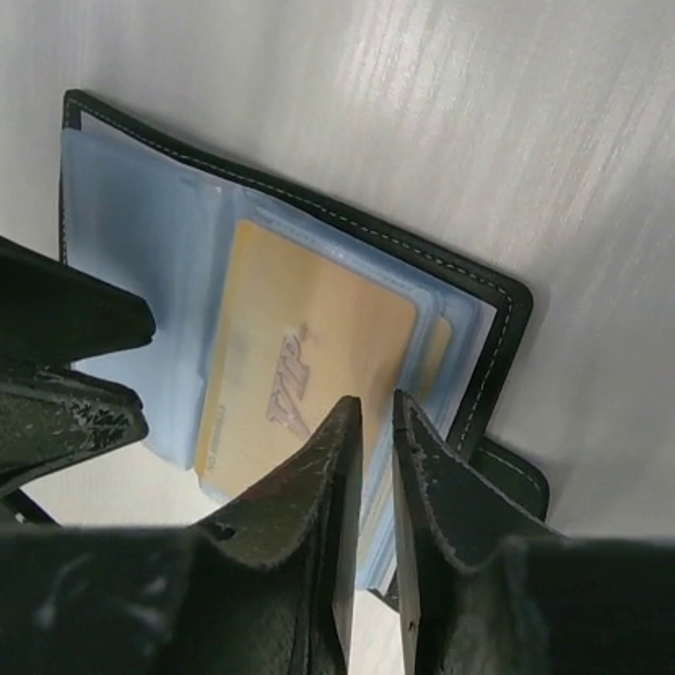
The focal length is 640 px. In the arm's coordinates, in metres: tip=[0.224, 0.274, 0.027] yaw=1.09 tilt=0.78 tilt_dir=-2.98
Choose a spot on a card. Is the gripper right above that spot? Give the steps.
Card: at (313, 334)
Spot straight below the gripper: (411, 387)
Error right in the picture: about -0.023 m
Error up in the picture: about 0.013 m
Picture right, in the arm's axes = (cos(yaw), sin(yaw)) = (cos(1.09), sin(1.09)) = (0.462, 0.887)
Picture up, in the arm's axes = (-sin(yaw), cos(yaw)) = (-0.887, 0.462)
Move = error right * picture right + error up * picture up = -0.023 * (0.462, 0.887) + 0.013 * (-0.887, 0.462) = (-0.022, -0.014) m
Goal = tip + move = (0.224, 0.274) + (-0.022, -0.014) = (0.202, 0.260) m
Distance to move = sqrt((-0.022)^2 + (-0.014)^2) = 0.026 m
Lined up (within 0.02 m)? 0.026 >= 0.02, so no
